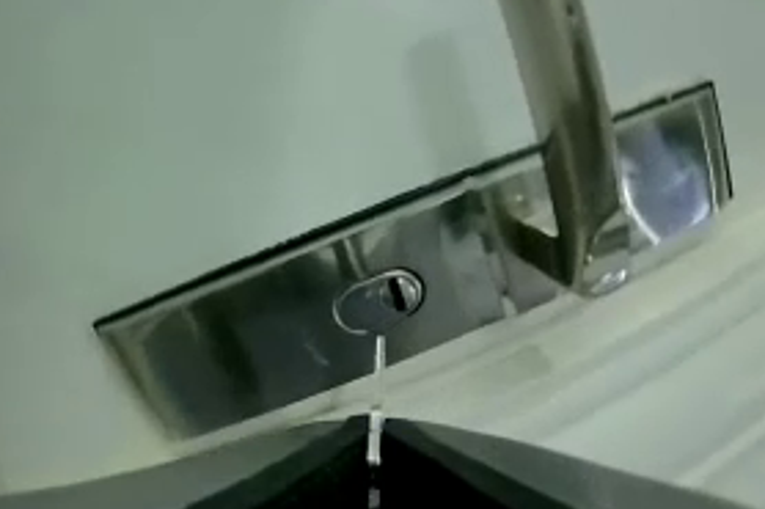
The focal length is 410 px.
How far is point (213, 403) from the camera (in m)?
0.18
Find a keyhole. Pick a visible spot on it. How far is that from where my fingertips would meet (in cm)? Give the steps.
Where the fingertips would meet: pixel (353, 424), depth ≈ 10.7 cm
Keyhole: pixel (381, 298), depth ≈ 17.7 cm
Ahead = object depth - fingertip depth = 17.7 - 10.7 = 7.0 cm
Right of the fingertips ≈ 0.8 cm
Down from the fingertips ≈ -2.3 cm
Straight-line distance = √(ahead² + right² + down²) = √(7.0² + 0.8² + (-2.3)²) = 7.4 cm
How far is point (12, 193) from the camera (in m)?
0.16
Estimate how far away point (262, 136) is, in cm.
17.0
